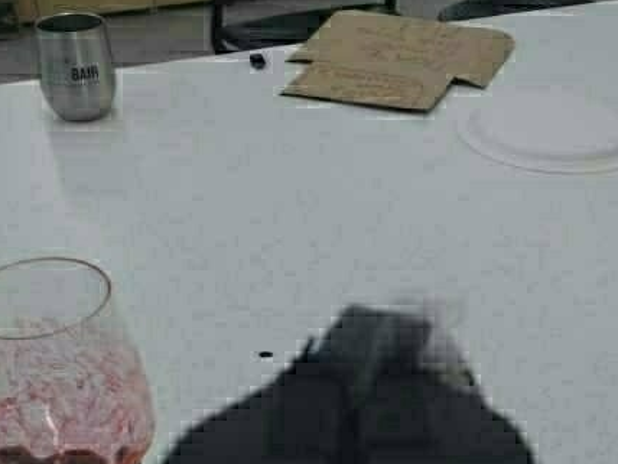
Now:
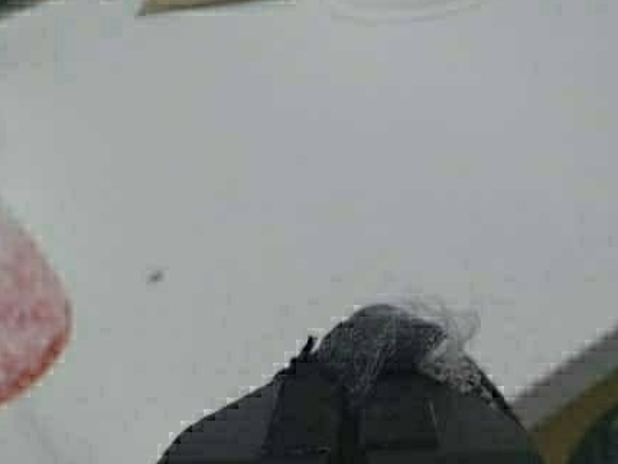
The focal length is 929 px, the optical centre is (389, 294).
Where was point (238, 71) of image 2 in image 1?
[369, 176]
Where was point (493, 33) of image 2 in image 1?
[609, 203]
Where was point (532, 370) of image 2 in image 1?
out of view
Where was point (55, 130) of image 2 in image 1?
[192, 188]
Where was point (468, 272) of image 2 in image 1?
[554, 430]
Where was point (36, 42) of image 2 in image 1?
[185, 96]
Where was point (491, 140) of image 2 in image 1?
[593, 308]
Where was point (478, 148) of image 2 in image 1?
[580, 312]
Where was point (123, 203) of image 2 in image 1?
[246, 276]
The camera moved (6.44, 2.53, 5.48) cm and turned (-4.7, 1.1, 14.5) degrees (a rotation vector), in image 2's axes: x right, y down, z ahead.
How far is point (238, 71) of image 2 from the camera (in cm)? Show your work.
Same point in image 1: (369, 176)
Lens distortion: small
With the camera's turn undone = (369, 176) rotated by (4.7, -1.1, -14.5) degrees = (312, 109)
Disparity in x = 312 - 238 = 74 px
Pixels from centre = 312 - 389 = -77 px
Depth = (focal length · move right - pixels from centre · move ahead) / disparity = (929 · 6.44 - (-77) · 5.48) / 74 = (5982.76 - (-421.96)) / 74 = 6404.72 / 74 = 86.6 cm
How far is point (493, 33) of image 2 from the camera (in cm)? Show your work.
Same point in image 1: (609, 203)
Lens distortion: small
With the camera's turn undone = (609, 203) rotated by (4.7, -1.1, -14.5) degrees = (554, 76)
Disparity in x = 554 - 493 = 61 px
Pixels from centre = 554 - 389 = 165 px
Depth = (focal length · move right - pixels from centre · move ahead) / disparity = (929 · 6.44 - 165 · 5.48) / 61 = (5982.76 - 904.2) / 61 = 5078.56 / 61 = 83.3 cm
